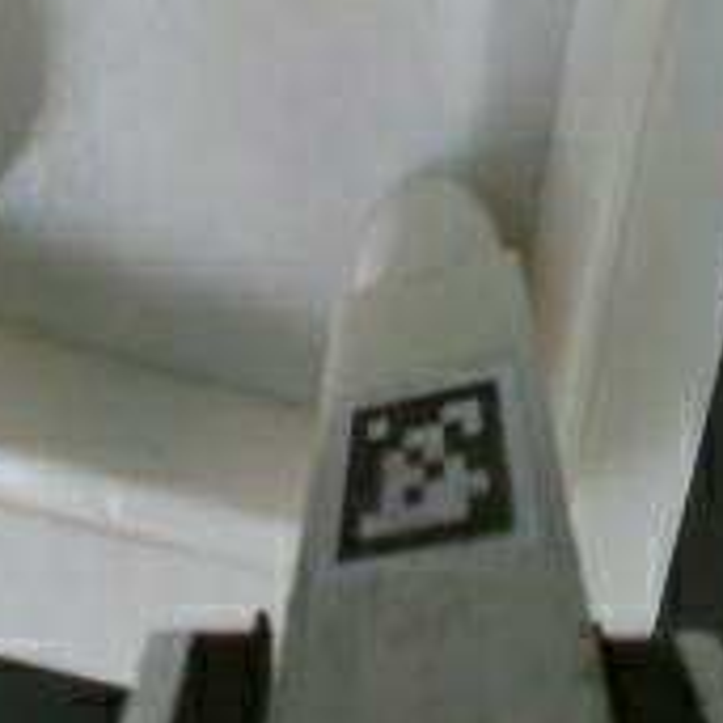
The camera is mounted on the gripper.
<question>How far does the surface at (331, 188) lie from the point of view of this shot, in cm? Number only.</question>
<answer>13.8</answer>
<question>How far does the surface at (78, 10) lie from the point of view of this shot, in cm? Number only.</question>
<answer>13.1</answer>
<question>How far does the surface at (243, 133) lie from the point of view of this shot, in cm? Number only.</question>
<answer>13.6</answer>
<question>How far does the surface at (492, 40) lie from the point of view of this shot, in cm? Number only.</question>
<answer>12.9</answer>
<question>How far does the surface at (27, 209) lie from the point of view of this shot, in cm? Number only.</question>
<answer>14.2</answer>
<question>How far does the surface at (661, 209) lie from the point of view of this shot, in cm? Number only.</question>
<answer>10.8</answer>
